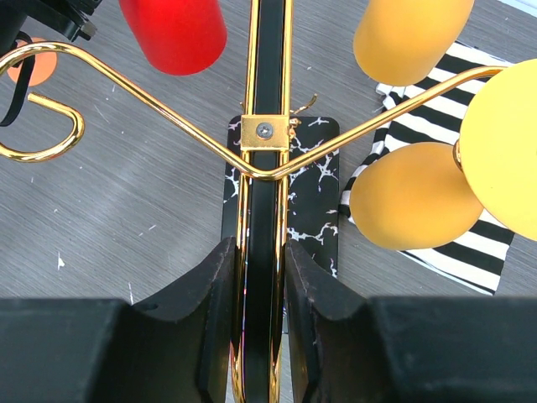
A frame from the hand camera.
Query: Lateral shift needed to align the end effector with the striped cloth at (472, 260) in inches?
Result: Something like 9.8 inches right.
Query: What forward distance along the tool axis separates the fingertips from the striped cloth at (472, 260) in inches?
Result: Roughly 4.5 inches ahead of the tips.
